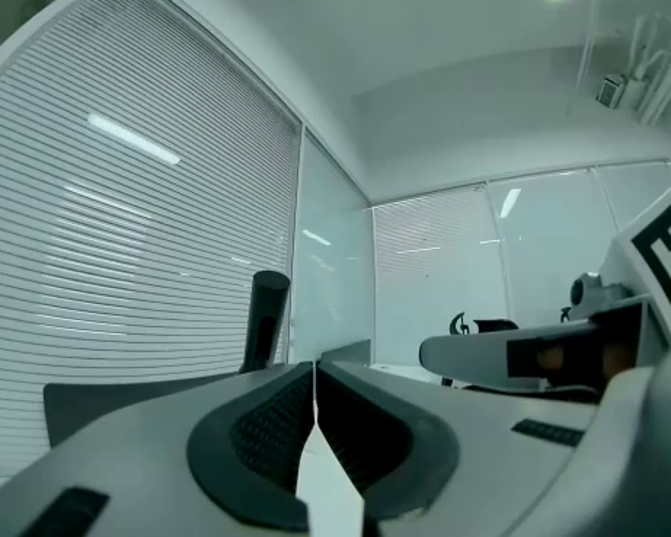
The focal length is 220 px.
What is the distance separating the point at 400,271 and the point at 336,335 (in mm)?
924

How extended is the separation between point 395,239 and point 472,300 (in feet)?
2.740

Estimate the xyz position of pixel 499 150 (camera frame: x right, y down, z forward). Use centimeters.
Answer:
(149.9, -102.3, 160.1)

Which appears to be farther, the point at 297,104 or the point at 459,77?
the point at 459,77

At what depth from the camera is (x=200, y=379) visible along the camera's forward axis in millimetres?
557

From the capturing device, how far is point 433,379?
1325 millimetres

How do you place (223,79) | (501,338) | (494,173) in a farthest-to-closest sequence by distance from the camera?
1. (494,173)
2. (223,79)
3. (501,338)

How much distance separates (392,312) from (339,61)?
8.135 feet

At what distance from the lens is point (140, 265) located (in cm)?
43.8

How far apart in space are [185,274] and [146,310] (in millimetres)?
154

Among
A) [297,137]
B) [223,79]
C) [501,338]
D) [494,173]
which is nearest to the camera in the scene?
[501,338]

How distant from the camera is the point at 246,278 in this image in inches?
30.07

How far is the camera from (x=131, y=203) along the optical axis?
0.416 meters

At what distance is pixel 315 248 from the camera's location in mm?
1175

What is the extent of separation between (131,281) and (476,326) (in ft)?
5.582

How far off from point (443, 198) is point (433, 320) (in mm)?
1070

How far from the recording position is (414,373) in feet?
4.891

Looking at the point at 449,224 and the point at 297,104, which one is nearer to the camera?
the point at 297,104

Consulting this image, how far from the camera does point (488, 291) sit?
1.605m

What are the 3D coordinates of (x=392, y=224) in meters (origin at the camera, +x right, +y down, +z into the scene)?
(0.534, -0.404, 2.017)

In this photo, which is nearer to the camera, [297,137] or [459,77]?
[297,137]

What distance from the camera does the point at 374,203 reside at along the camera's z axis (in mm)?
2066

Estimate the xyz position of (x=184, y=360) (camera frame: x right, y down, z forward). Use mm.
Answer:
(-426, 271, 520)
